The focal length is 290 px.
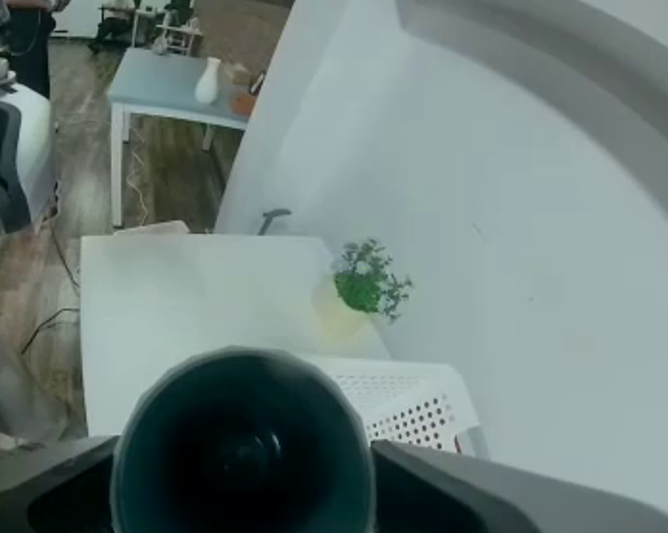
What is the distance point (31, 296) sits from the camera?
0.92 meters

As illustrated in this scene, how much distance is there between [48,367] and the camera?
2.623ft

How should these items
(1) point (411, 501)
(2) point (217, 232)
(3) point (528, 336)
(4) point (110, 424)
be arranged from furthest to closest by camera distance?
1. (2) point (217, 232)
2. (3) point (528, 336)
3. (4) point (110, 424)
4. (1) point (411, 501)

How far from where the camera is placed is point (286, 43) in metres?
1.00

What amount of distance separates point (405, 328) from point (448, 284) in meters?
0.17

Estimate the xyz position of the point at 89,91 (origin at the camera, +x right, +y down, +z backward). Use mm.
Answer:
(-2665, -2204, -2428)

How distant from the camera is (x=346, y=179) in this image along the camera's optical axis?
41.30 inches

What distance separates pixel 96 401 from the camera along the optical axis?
0.31 meters

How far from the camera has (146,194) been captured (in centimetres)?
176.4

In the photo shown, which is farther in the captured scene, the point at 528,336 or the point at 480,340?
the point at 480,340

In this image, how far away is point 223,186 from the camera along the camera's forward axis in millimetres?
2211

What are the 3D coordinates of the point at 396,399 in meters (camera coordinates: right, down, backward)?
(0.110, 0.216, -0.461)

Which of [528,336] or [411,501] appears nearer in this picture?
[411,501]

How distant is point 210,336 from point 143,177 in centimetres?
199.3

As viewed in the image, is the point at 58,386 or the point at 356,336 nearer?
the point at 356,336

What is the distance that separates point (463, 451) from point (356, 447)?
39.2cm

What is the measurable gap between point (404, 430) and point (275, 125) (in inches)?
41.97

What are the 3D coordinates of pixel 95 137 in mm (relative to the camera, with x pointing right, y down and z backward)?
(-1980, -1225, -1924)

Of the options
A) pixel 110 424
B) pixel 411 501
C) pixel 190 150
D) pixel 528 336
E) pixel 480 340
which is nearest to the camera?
pixel 411 501

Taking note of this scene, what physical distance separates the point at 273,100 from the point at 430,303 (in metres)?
0.94

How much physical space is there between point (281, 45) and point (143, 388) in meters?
1.29

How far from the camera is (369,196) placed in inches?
38.00

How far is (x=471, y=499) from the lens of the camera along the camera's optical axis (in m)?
0.05
